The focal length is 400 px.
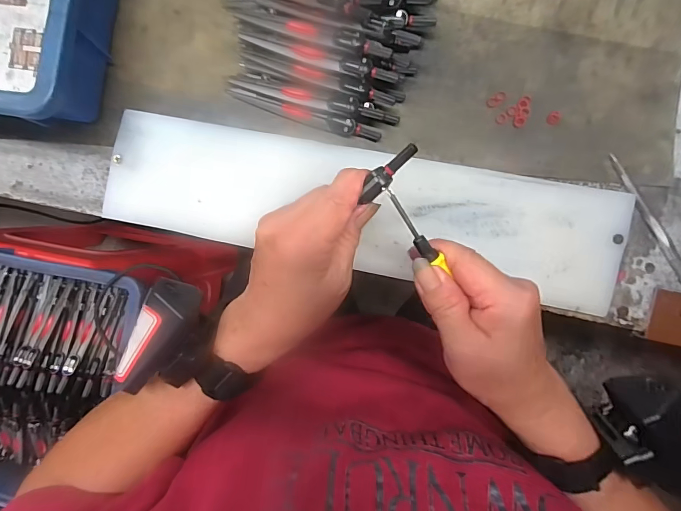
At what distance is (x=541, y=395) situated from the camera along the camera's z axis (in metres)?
0.245

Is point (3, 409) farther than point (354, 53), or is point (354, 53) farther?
point (3, 409)

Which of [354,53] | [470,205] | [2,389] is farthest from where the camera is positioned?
[2,389]

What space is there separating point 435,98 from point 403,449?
0.847 ft

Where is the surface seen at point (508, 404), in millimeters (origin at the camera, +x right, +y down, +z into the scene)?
(93, 84, 235)

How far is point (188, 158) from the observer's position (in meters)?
0.314

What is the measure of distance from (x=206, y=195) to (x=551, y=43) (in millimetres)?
295

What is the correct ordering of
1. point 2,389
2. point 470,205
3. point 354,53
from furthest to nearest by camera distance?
point 2,389 > point 470,205 > point 354,53

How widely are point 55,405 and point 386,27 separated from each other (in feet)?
1.615

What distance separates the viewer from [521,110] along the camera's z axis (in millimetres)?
320

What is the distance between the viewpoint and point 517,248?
12.58 inches

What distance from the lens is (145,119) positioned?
1.031 feet

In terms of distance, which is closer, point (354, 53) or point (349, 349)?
point (354, 53)

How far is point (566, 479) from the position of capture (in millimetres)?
252

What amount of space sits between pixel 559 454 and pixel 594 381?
90.2 cm

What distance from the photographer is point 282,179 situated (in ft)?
1.061

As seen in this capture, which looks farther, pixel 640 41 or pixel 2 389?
pixel 2 389

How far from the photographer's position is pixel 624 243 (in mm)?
321

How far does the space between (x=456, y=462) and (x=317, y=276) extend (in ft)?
0.459

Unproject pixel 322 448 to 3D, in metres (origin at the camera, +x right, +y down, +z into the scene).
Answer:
(-0.012, 0.114, 0.234)

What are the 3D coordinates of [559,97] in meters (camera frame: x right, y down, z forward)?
(0.166, -0.122, 0.326)

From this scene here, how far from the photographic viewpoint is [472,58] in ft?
1.071

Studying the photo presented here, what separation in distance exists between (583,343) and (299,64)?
986 millimetres
